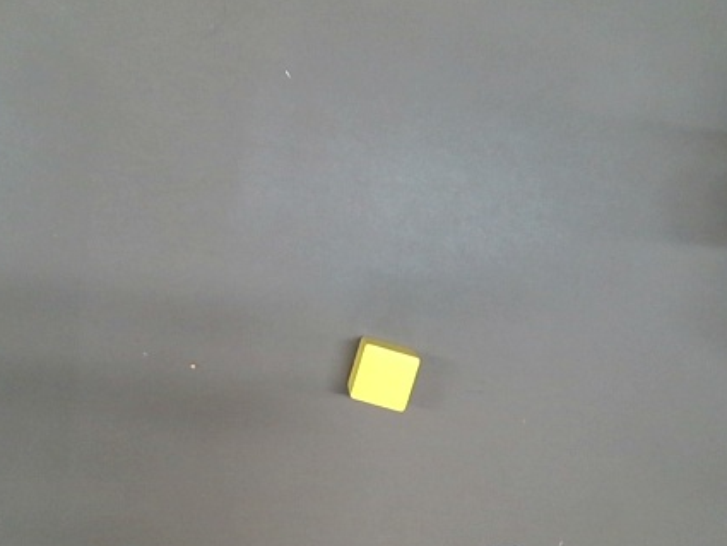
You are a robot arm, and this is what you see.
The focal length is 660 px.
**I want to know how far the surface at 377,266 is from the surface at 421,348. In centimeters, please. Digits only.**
8.6

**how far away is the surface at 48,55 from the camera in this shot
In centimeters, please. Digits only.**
57.8

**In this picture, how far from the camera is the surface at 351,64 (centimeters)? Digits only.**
59.3

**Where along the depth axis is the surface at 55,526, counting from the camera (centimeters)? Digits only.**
59.8

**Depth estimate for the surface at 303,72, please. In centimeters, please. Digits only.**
59.1

